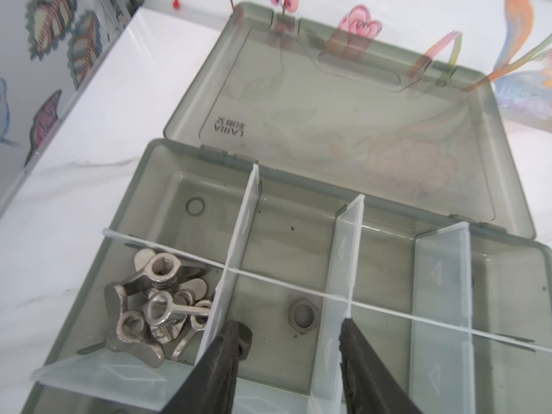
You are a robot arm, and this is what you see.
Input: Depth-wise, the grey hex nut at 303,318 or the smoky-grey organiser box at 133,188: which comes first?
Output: The smoky-grey organiser box, by the look of it.
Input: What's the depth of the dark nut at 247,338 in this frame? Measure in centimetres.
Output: Its depth is about 17.2 centimetres.
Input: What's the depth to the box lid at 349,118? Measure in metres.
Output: Close to 0.234 metres.
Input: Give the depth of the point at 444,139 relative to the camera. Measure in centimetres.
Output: 23.1 centimetres.
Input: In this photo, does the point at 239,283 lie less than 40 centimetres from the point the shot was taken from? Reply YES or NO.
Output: YES
